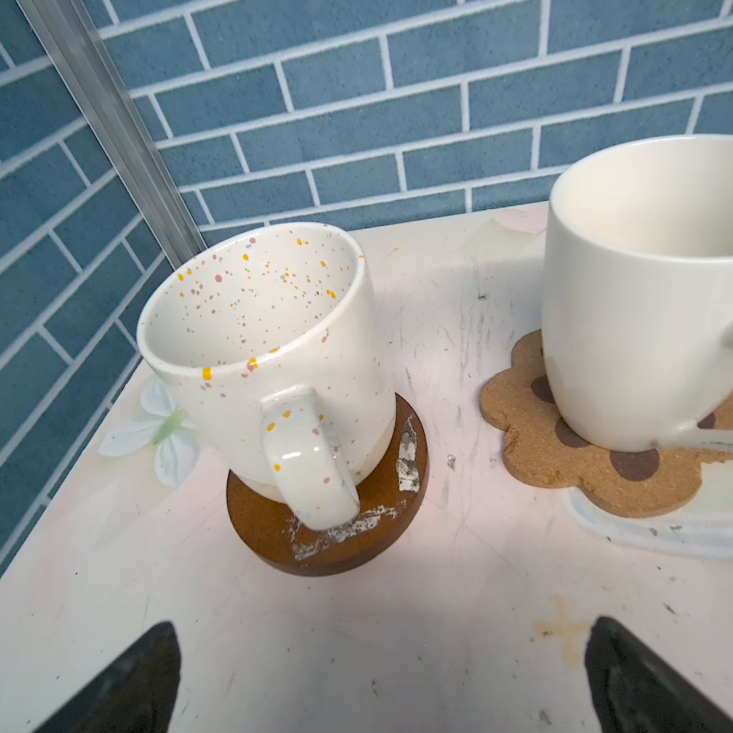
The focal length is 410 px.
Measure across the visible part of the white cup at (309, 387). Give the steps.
Physical span ~ 11.7 cm
Endpoints: (215, 247), (367, 474)
Span in pixels = sqrt((367 - 215)**2 + (474 - 247)**2) = 273 px
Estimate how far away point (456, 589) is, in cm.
17.4
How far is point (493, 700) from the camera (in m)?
0.148
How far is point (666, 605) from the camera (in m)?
0.156
